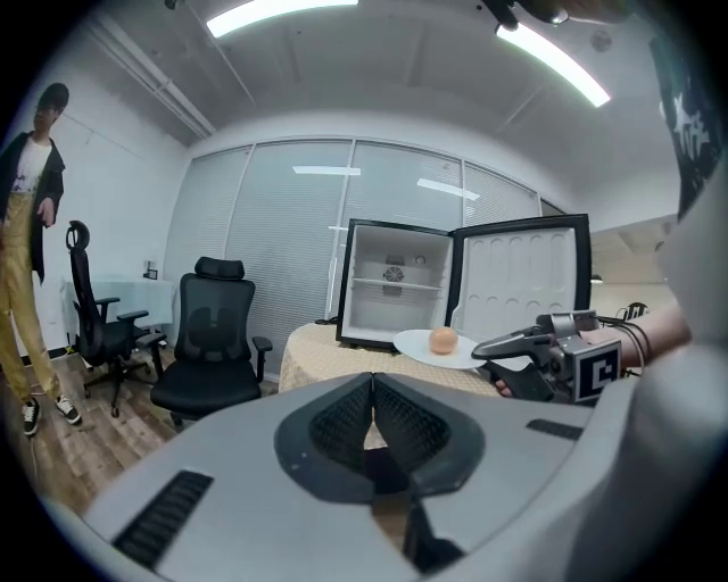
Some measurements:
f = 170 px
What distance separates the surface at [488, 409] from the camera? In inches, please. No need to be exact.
2 inches

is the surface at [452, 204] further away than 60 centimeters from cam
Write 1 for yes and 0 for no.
1

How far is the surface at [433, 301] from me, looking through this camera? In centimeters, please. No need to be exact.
72 centimeters

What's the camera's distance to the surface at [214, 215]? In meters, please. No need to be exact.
1.35 meters

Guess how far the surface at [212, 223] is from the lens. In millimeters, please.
1350 millimeters

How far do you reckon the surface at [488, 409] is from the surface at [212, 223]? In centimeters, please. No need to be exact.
222 centimeters

